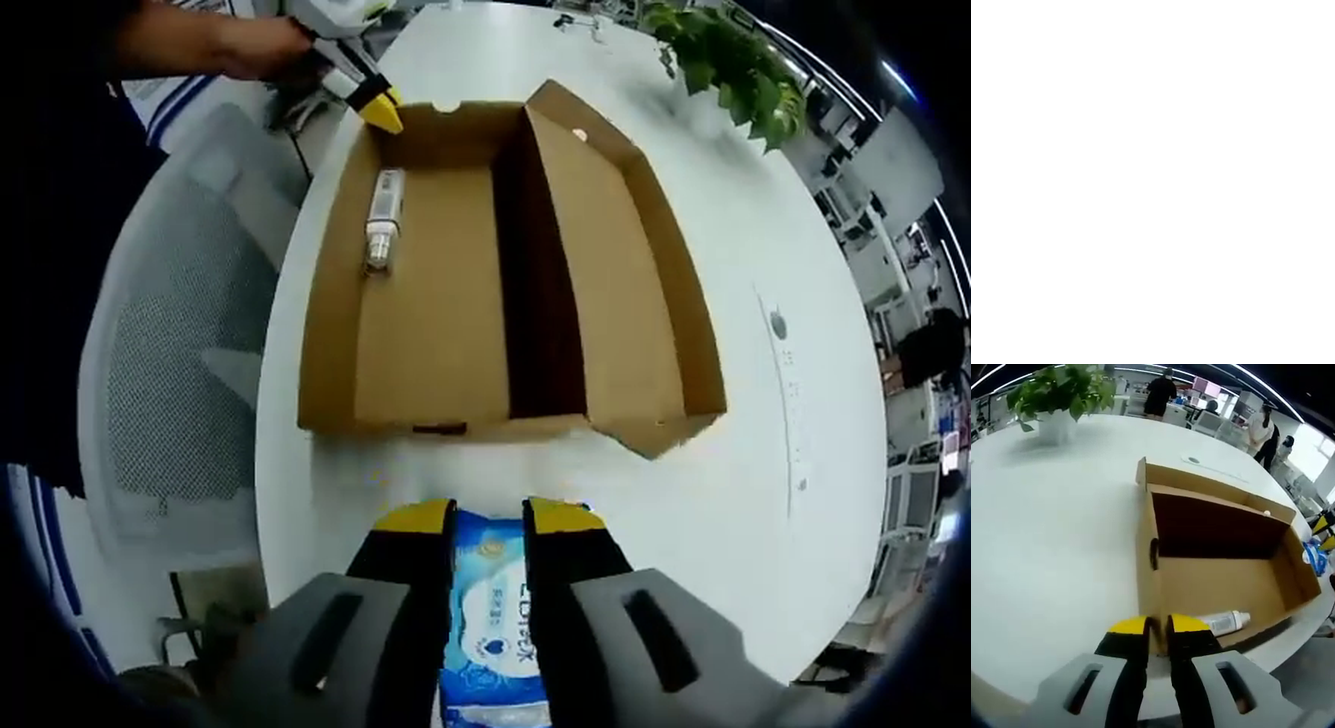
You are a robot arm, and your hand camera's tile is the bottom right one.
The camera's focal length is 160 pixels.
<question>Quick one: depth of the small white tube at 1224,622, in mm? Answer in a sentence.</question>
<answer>The small white tube at 1224,622 is at a depth of 158 mm.</answer>
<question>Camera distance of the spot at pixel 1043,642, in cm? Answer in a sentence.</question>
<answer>The estimated depth of the spot at pixel 1043,642 from the camera is 12.4 cm.</answer>
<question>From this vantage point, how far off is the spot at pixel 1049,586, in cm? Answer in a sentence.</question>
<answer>The distance between the lens and the spot at pixel 1049,586 is 16.4 cm.</answer>
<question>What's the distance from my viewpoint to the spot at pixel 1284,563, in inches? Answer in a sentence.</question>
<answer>Looking through the camera, the spot at pixel 1284,563 is about 9.6 in away.</answer>
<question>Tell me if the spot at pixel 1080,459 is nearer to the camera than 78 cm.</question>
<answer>yep</answer>
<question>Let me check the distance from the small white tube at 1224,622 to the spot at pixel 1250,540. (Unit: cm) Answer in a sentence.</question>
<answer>The distance from the small white tube at 1224,622 to the spot at pixel 1250,540 is 16.1 cm.</answer>
